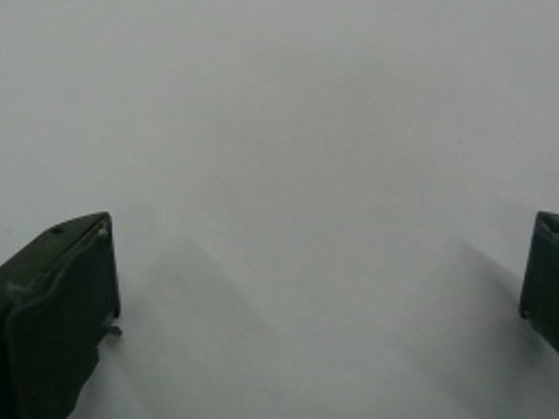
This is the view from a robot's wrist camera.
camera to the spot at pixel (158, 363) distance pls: around 10.2 cm
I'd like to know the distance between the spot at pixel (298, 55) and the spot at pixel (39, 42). around 8.1 cm
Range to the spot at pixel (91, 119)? around 13.1 cm
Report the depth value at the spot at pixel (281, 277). around 11.1 cm
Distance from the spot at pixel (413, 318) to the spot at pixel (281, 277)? around 3.1 cm
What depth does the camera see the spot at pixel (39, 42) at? around 14.5 cm
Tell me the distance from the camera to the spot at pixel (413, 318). around 10.6 cm
